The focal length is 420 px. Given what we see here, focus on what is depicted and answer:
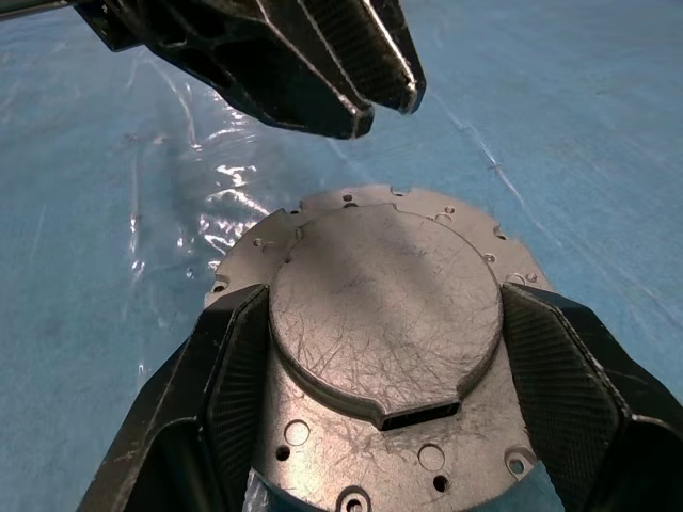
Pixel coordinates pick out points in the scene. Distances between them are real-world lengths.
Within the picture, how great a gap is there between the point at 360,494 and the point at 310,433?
1.4cm

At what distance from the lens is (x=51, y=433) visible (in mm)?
138

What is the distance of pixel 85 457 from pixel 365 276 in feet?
0.36

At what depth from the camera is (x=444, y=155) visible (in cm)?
21.6

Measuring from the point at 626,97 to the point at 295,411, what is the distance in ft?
0.89

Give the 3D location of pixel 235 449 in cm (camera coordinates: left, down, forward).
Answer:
(1.7, 3.2, 7.1)

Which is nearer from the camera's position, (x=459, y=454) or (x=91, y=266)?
(x=459, y=454)

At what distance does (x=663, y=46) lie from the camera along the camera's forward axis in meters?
0.30

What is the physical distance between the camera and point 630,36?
0.31 meters

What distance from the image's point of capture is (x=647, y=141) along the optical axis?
213 mm

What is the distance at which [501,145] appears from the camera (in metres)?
0.22

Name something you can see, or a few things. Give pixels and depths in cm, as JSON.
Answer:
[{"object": "lid", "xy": [383, 309], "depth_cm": 9.4}]

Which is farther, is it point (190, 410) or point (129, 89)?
point (129, 89)

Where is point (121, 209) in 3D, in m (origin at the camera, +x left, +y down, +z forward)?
(0.110, -0.025, 0.212)

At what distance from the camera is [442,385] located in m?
0.08

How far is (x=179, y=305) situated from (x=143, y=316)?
15mm

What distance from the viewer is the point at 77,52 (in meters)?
0.35

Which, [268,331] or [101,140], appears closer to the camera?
[268,331]
